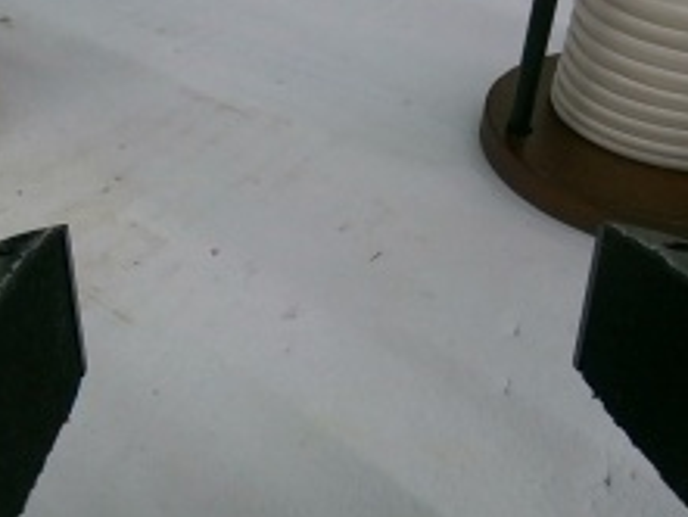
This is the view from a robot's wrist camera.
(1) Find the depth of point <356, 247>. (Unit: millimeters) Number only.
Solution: 192
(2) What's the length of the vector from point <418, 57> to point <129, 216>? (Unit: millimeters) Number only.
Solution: 146
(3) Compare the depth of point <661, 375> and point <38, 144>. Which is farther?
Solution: point <38, 144>
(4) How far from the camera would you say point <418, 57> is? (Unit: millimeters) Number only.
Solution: 285
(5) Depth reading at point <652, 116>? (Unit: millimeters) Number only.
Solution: 202
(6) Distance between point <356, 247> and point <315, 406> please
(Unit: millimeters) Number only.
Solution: 56
